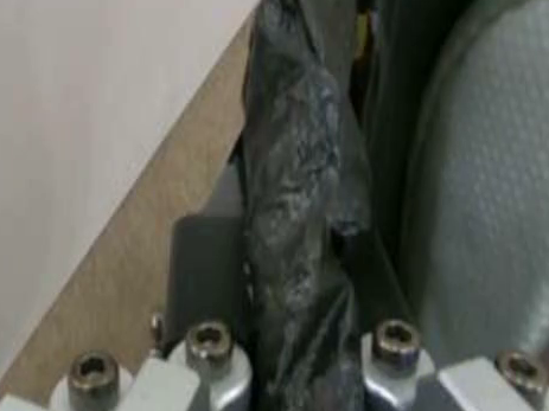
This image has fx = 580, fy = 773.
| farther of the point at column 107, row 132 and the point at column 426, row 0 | point at column 107, row 132 |
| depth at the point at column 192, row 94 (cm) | 67.7 |
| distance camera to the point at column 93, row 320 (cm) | 55.5 |
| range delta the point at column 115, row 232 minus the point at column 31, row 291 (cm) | 11.4 |
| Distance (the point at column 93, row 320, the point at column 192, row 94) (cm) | 23.5 |
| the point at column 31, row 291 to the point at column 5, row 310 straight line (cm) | 3.6 |
